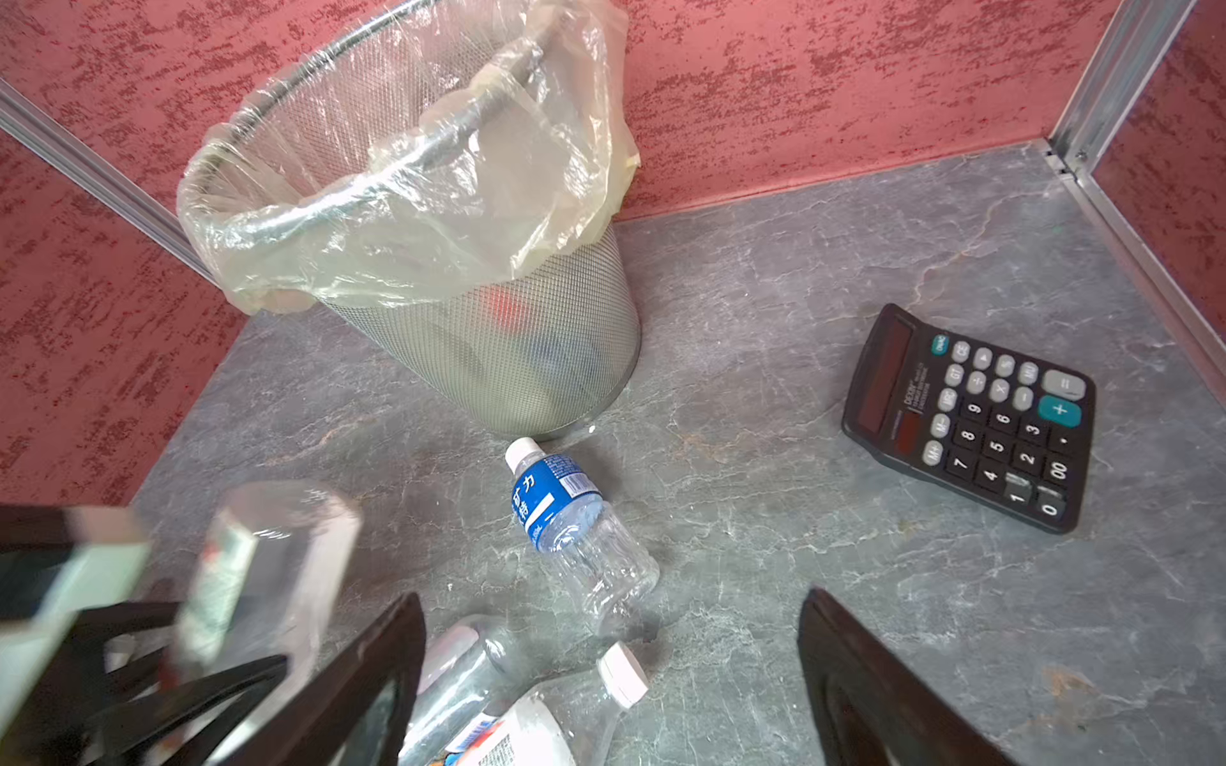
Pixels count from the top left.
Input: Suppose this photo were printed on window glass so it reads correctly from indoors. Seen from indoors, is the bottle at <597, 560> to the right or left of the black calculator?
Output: left
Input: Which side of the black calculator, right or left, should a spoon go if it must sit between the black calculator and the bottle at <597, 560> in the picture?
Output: left
